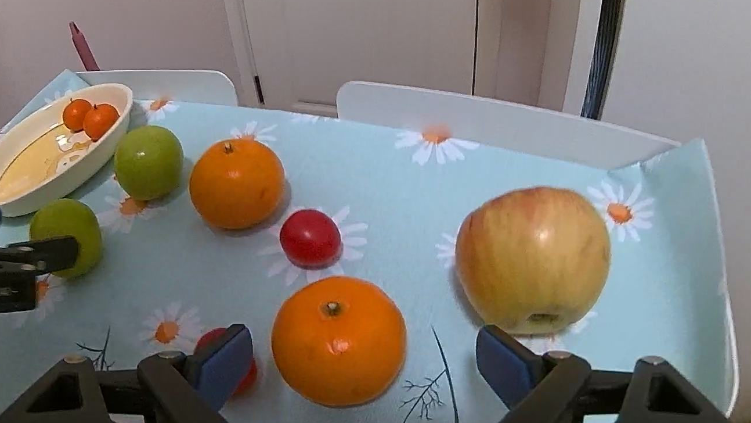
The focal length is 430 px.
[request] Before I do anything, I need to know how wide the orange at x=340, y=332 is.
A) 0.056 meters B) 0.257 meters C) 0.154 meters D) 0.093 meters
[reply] A
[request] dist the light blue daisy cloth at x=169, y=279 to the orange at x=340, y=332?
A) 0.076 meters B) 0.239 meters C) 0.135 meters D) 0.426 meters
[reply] C
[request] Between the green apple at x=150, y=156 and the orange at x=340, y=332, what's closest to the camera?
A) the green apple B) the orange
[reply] B
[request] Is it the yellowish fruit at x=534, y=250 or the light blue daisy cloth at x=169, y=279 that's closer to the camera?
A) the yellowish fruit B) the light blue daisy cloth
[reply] A
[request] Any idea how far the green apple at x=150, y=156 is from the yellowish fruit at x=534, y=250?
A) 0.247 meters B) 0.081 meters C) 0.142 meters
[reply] A
